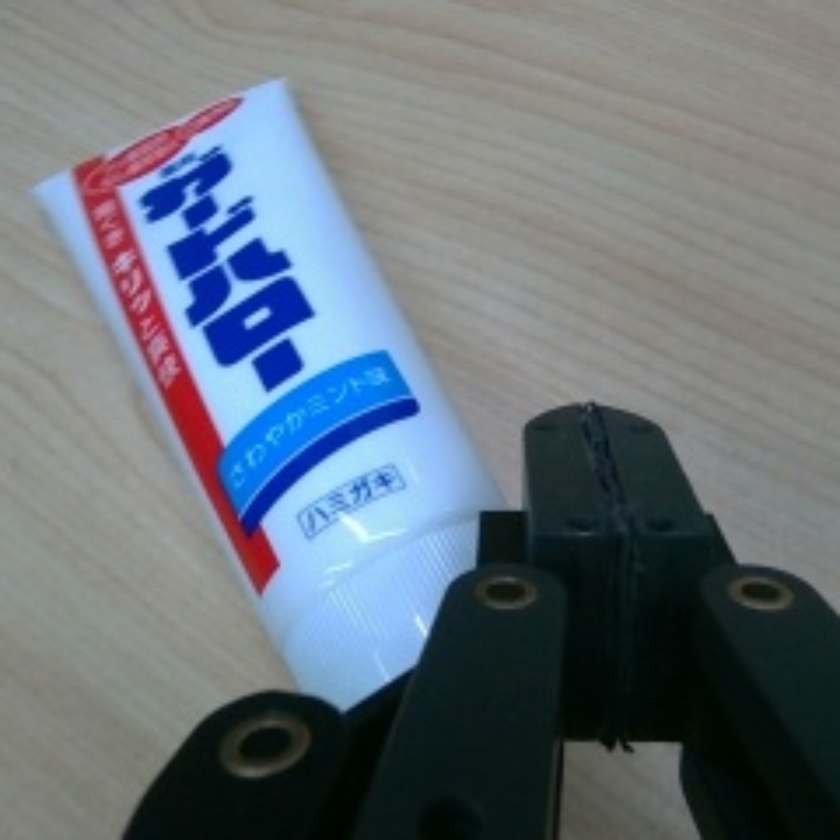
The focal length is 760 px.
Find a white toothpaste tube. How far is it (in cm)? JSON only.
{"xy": [201, 222], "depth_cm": 14.9}
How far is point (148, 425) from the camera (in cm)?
15.1
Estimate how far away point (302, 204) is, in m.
0.153
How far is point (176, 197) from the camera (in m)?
0.153
